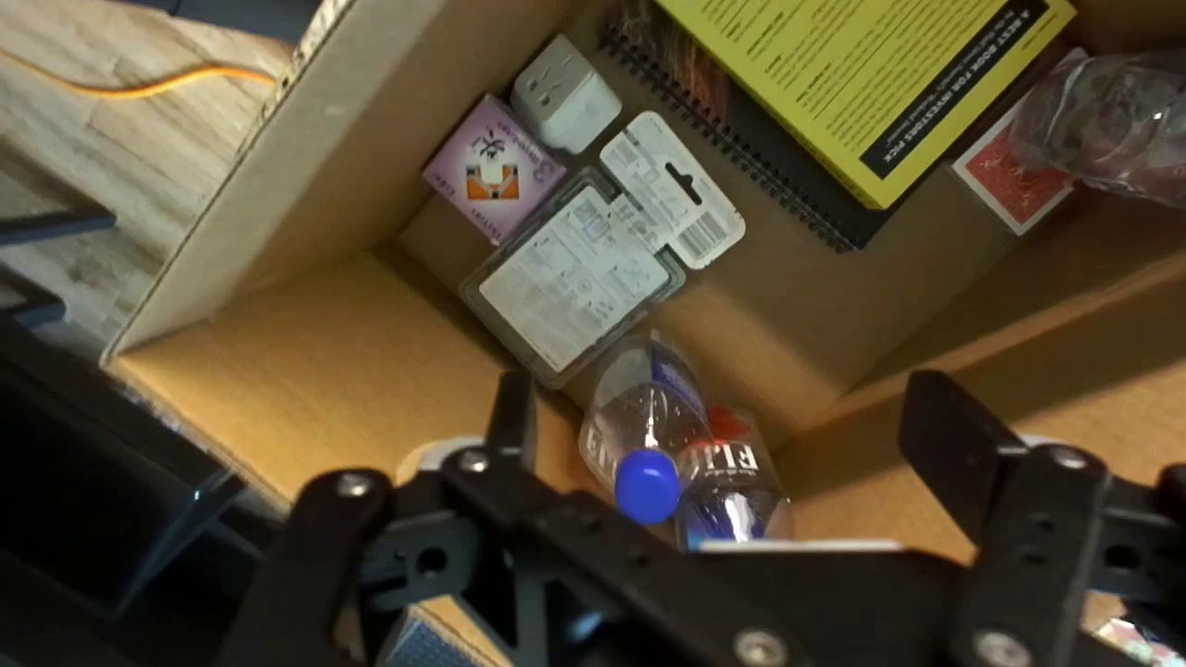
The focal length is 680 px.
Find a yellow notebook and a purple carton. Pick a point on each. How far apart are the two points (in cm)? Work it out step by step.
Yellow notebook: pixel (875, 72), depth ~ 38.5 cm
Purple carton: pixel (492, 172), depth ~ 39.4 cm
Difference in the image plane ~ 22.5 cm
Depth difference = 39.4 - 38.5 = 0.9 cm
Straight-line distance = sqrt(difference in the image plane**2 + depth difference**2) = sqrt(22.5**2 + 0.9**2) = 22.5 cm
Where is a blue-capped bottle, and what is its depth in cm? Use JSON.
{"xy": [644, 418], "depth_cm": 34.5}
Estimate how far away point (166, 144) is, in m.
1.299
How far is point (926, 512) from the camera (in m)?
0.338
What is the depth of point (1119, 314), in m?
0.332
